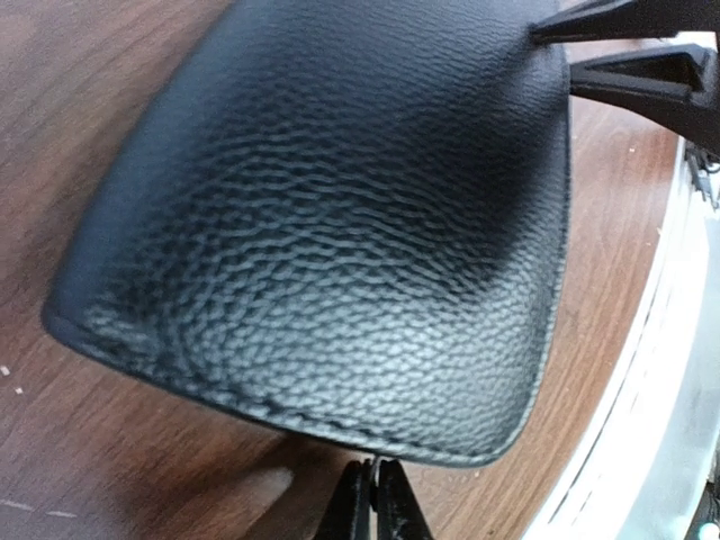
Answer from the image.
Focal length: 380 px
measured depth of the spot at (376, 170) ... 3.0 inches.
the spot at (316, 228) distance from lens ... 2.7 inches.
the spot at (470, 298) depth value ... 3.0 inches.
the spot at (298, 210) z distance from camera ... 2.7 inches.
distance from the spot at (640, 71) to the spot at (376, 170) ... 4.9 inches.
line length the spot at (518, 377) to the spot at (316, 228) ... 2.1 inches.
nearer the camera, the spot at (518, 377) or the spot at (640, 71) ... The spot at (518, 377).
